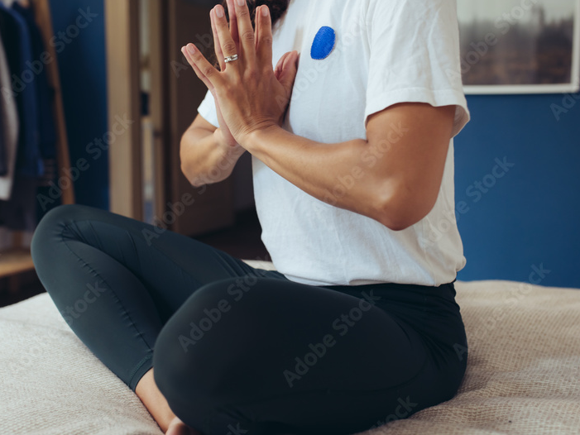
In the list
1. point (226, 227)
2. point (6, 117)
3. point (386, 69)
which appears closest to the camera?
point (386, 69)

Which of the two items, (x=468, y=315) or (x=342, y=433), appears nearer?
(x=342, y=433)

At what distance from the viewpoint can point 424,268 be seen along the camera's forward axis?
836 millimetres

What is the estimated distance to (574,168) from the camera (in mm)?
2270

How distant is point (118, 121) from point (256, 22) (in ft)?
8.01

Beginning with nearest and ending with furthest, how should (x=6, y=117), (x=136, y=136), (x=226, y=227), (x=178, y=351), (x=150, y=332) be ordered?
(x=178, y=351)
(x=150, y=332)
(x=6, y=117)
(x=136, y=136)
(x=226, y=227)

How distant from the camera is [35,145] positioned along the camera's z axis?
268 cm

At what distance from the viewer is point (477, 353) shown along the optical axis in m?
1.01

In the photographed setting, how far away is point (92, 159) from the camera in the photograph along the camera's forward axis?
3.23 metres

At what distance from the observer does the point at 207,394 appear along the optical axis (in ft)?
2.02

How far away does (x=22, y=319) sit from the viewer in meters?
1.15

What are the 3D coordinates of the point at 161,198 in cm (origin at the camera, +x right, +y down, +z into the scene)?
(-98, -14, 436)

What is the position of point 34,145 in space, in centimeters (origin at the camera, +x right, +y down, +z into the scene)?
(-122, -34, 268)

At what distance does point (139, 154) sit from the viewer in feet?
10.3

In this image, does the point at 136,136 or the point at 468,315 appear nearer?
the point at 468,315

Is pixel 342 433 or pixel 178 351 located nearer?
pixel 178 351

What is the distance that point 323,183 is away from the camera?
2.47 feet

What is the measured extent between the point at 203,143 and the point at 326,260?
348mm

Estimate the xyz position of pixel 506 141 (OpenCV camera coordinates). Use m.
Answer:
(0.88, -0.31, 2.37)

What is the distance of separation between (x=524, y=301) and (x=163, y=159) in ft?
11.4

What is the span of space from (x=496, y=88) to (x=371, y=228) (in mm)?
1750

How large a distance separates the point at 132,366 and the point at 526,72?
2024 mm

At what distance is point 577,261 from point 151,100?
10.2 feet
